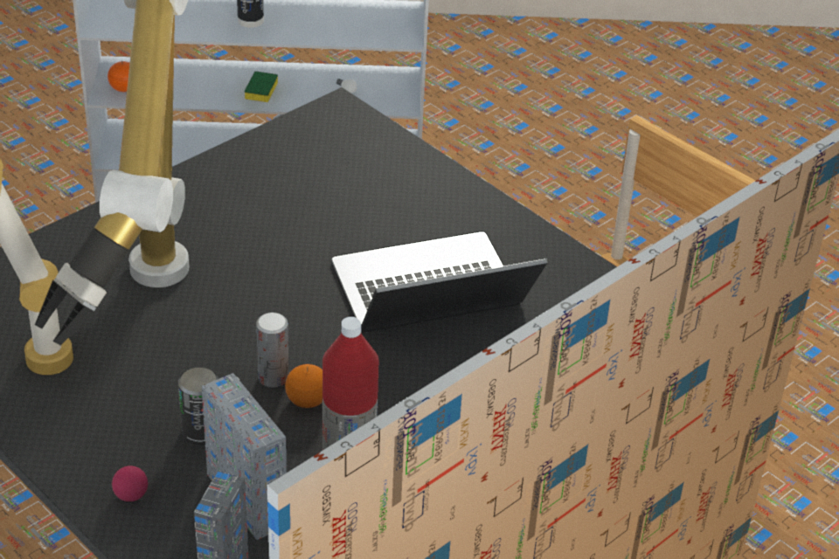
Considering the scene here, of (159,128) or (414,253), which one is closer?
(159,128)

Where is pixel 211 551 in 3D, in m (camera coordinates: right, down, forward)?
(-0.308, 0.403, 2.414)

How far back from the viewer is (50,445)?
106.75 inches

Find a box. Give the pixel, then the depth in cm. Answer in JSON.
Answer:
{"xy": [243, 445], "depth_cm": 247.0}

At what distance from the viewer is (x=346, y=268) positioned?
10.078 ft

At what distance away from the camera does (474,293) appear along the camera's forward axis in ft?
9.55

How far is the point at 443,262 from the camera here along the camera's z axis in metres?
3.10

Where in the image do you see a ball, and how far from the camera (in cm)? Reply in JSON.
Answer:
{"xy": [129, 483], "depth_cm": 258.7}

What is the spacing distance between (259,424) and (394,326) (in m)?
0.54

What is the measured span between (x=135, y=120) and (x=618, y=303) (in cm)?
83.2

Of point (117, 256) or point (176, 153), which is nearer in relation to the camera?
point (117, 256)

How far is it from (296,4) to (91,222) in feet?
3.69

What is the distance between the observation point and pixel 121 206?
2.51 metres

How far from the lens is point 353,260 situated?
3.09 m

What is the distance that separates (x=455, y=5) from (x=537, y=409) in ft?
11.30

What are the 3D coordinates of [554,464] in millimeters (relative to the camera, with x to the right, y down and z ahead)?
(202, 276, 2439)

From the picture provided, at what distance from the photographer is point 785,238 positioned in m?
2.61

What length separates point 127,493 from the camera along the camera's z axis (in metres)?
2.59

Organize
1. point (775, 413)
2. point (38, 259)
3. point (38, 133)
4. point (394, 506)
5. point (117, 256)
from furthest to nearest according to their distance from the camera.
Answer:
point (38, 133), point (775, 413), point (38, 259), point (117, 256), point (394, 506)
